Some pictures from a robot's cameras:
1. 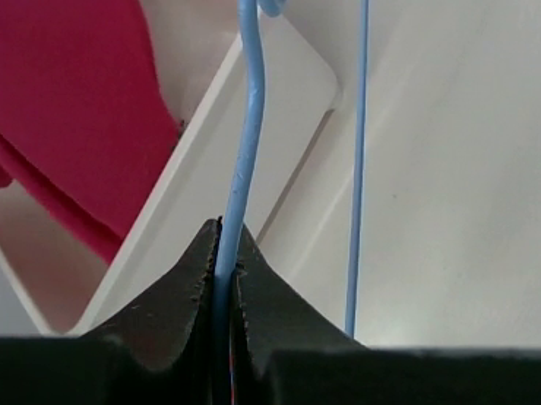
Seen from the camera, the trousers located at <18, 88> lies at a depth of 43.4 centimeters.
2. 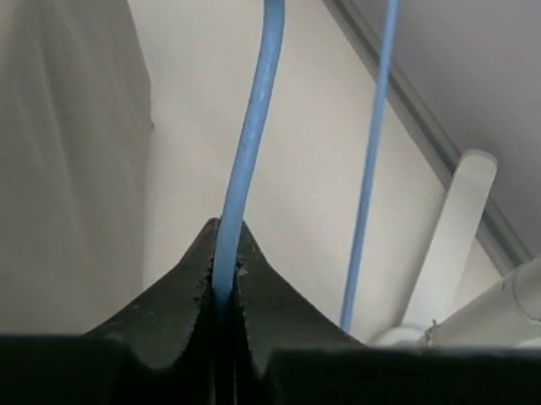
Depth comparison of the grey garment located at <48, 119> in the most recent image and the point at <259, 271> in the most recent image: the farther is the grey garment located at <48, 119> in the most recent image.
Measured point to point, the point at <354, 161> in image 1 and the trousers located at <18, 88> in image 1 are 29.9 centimeters apart.
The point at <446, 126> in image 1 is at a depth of 48.8 centimeters.
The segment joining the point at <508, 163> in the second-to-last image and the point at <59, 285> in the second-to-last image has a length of 41.7 centimeters.
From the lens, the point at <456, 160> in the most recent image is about 50.7 centimeters away.
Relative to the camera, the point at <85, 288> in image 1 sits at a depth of 57.5 centimeters.
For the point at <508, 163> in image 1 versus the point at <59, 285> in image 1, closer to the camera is the point at <508, 163> in image 1.
